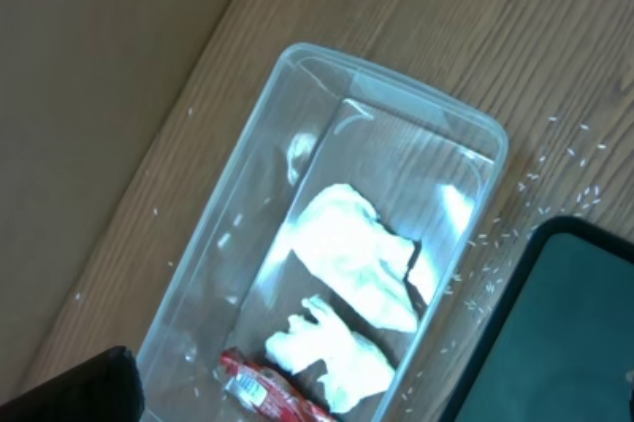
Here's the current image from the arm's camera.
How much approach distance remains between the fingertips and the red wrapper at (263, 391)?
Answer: 254 mm
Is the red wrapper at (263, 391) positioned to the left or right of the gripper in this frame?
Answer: left
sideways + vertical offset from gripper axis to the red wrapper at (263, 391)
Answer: 104 mm left; 268 mm down
